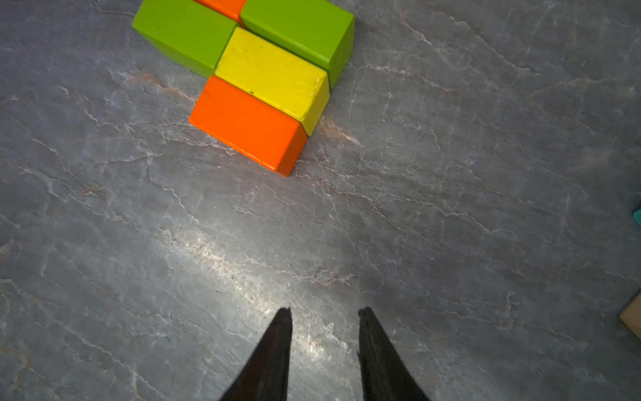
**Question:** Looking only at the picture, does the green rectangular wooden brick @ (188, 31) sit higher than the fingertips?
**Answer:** Yes.

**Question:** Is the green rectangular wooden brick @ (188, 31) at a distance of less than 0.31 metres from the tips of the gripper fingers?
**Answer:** Yes.

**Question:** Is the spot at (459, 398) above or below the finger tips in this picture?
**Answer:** Below.

